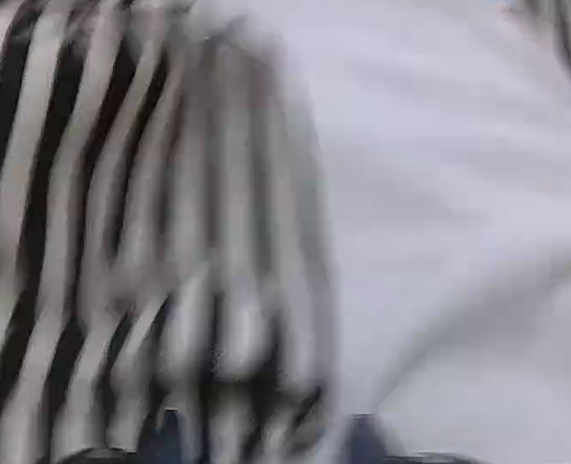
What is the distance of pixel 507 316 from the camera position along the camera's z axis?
0.194 m

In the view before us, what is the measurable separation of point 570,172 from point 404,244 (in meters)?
0.103

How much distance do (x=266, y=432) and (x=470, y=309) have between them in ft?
0.237

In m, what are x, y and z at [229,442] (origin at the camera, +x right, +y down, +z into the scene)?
(-0.014, 0.052, 0.154)

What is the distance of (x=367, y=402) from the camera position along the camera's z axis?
0.551 ft

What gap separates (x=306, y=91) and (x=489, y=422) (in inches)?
5.90

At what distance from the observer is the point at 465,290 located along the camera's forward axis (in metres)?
0.190

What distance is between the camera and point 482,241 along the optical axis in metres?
0.208

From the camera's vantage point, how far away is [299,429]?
6.25 inches

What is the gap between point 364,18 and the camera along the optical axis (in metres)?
0.312

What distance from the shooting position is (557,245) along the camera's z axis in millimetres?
223

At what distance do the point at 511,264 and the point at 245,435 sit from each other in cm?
10.8

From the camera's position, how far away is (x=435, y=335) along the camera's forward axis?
0.181 metres

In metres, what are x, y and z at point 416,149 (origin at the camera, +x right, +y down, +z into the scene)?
(0.050, -0.032, 0.243)

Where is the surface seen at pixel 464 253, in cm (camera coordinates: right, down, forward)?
(5.7, 0.7, 20.0)

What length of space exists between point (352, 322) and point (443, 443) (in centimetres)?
4.3

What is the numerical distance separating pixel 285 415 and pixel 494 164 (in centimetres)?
14.3

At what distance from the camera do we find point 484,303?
190mm
